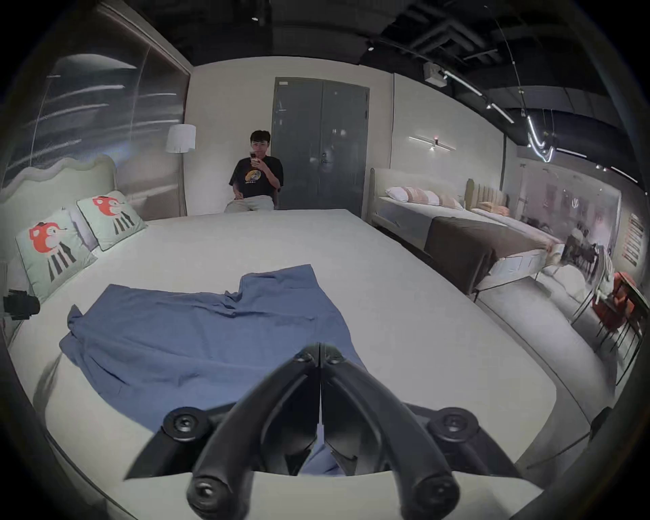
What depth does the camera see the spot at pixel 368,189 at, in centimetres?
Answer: 295.4 centimetres
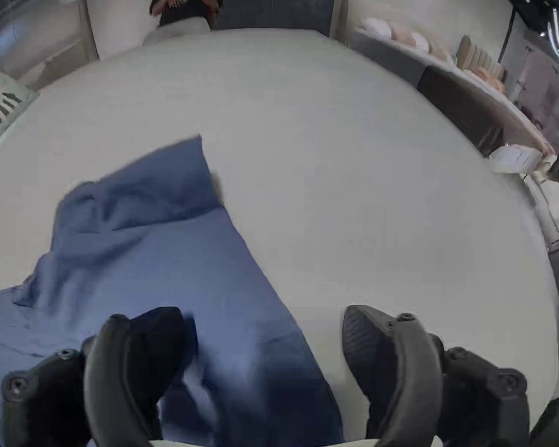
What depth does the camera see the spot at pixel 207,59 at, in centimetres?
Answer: 37.2 centimetres
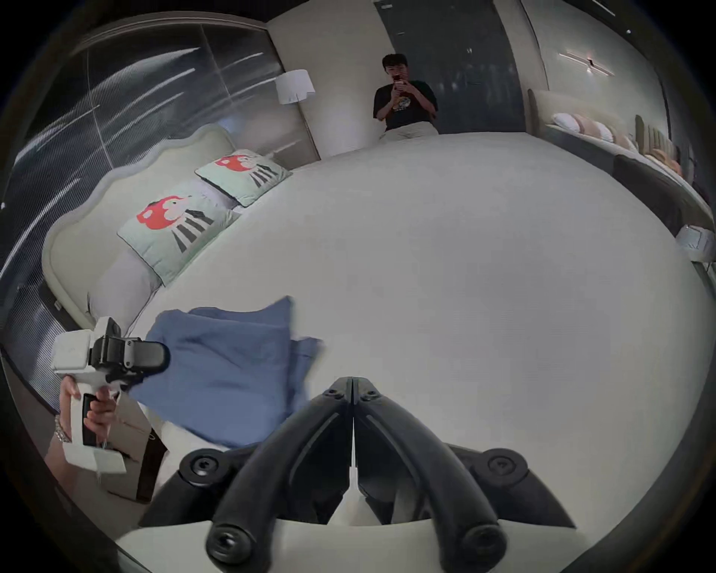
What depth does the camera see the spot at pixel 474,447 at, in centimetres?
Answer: 10.2 centimetres
